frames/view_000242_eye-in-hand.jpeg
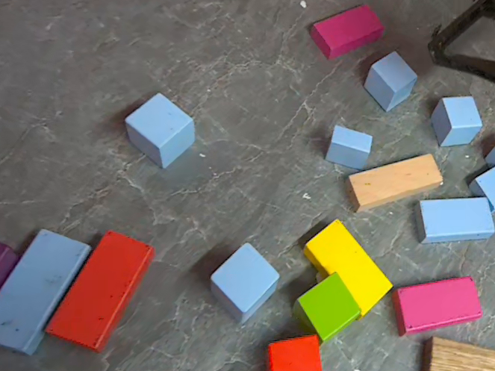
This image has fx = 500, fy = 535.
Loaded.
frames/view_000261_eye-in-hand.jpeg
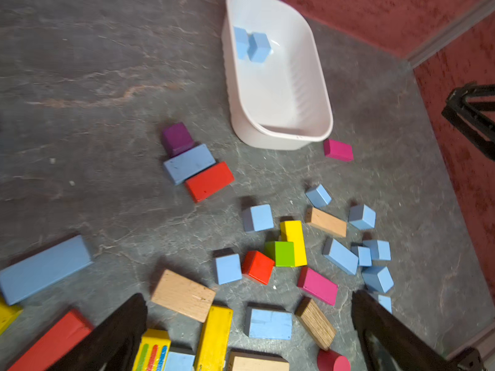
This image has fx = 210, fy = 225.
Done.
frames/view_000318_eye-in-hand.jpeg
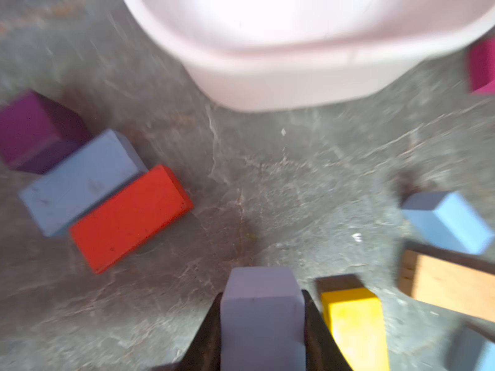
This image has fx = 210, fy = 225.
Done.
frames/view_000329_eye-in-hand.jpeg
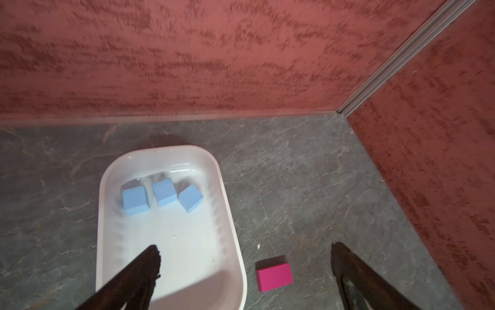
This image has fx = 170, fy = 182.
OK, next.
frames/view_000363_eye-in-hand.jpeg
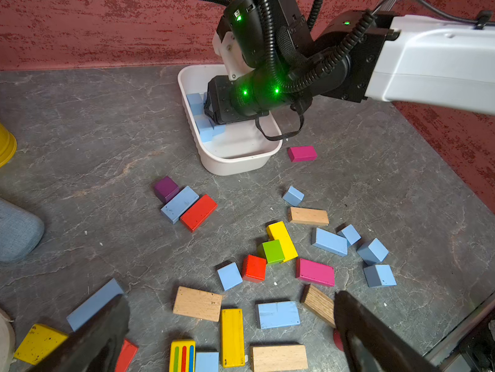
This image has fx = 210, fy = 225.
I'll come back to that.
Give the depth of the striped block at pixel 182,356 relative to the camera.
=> Around 9.4 inches.
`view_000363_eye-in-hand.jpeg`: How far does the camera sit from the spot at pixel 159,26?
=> That's 18.1 inches.
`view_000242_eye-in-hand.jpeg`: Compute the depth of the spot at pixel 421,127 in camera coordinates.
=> About 16.4 inches.
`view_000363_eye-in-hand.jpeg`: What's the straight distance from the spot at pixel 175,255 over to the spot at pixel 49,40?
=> Around 19.1 inches.
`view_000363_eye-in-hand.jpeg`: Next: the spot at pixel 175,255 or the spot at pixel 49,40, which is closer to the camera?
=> That would be the spot at pixel 175,255.
